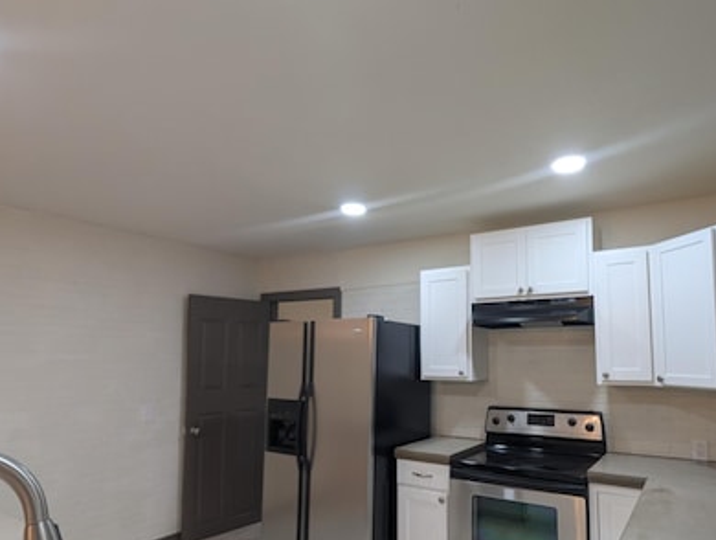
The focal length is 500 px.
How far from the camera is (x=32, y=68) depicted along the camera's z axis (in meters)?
1.79

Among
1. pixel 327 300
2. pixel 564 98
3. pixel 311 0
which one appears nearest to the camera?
pixel 311 0

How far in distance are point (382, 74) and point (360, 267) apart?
2.48 meters

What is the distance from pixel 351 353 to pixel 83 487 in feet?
6.75

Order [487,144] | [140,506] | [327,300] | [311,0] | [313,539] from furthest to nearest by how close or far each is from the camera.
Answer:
1. [327,300]
2. [140,506]
3. [313,539]
4. [487,144]
5. [311,0]

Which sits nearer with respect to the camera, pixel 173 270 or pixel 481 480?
pixel 481 480

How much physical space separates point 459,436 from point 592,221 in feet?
5.53

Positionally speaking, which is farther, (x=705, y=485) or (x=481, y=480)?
(x=481, y=480)

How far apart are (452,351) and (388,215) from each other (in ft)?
3.22

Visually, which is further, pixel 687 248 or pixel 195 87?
pixel 687 248

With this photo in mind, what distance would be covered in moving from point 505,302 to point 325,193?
1246 mm

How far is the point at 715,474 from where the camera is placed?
2144mm

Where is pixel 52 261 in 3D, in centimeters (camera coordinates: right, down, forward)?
(-198, -2, 344)

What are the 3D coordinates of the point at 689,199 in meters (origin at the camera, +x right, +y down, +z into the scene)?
(1.92, -0.40, 2.77)

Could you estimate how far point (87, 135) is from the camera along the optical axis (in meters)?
2.26

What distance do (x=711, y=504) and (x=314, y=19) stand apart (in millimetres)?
2160

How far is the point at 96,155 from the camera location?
247cm

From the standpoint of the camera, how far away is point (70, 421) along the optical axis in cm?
336

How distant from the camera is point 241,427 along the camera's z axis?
4.24m

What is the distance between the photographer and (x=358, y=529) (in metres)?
2.81

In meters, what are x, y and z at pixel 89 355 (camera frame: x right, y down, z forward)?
(-1.83, 0.61, 3.53)

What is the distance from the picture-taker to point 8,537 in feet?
5.14

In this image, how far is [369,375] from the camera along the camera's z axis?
9.72 ft
